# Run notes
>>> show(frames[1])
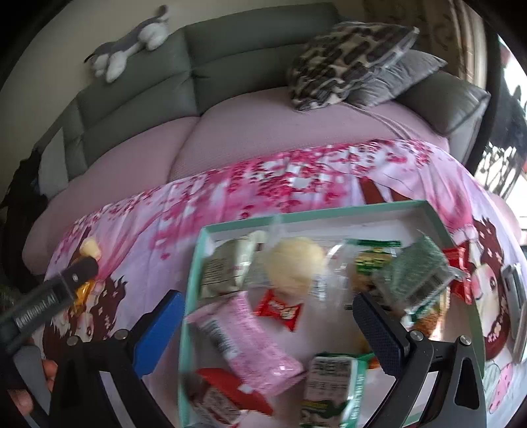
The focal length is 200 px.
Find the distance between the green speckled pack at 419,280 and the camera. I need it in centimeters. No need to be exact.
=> 12 centimetres
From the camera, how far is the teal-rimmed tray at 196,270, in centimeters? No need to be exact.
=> 21 centimetres
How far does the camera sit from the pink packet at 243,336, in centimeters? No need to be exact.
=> 15 centimetres
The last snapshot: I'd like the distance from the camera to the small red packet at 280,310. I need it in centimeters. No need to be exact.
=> 17 centimetres
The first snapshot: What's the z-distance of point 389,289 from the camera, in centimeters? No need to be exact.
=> 13 centimetres
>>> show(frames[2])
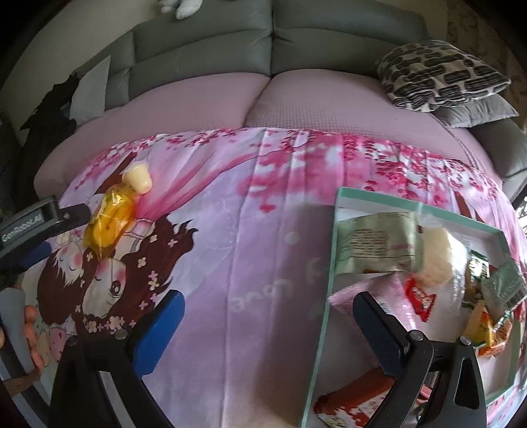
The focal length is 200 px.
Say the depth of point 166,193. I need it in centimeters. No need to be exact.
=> 25 centimetres
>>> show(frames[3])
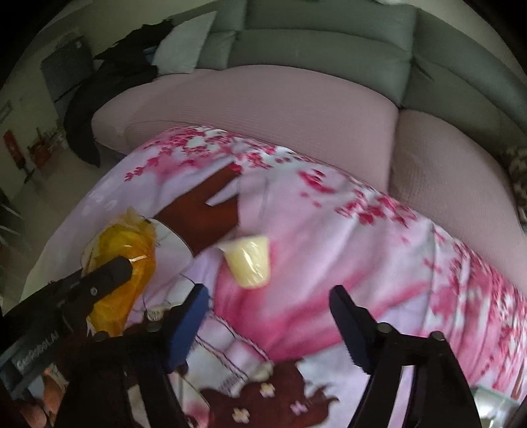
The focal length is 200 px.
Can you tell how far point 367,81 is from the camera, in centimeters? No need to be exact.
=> 50 centimetres
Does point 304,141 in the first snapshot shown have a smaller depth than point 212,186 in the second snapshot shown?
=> No
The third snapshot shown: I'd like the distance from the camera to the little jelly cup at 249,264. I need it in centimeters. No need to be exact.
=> 15 centimetres
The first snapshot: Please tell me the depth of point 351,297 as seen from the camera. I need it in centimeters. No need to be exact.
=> 17 centimetres
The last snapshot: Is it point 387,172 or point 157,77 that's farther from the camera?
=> Point 157,77
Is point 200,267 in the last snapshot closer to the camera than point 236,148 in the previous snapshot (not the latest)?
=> Yes
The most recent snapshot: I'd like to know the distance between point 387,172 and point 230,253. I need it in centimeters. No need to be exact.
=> 30 centimetres
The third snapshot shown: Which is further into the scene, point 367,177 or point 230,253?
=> Point 367,177
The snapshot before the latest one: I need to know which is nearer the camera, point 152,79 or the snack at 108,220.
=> The snack at 108,220
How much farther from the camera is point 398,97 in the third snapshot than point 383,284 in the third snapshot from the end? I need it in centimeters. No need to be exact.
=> 35 centimetres
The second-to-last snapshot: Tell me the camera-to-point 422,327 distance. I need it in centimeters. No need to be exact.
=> 13 centimetres
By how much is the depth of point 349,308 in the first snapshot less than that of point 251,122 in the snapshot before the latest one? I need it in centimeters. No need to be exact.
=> 23 centimetres
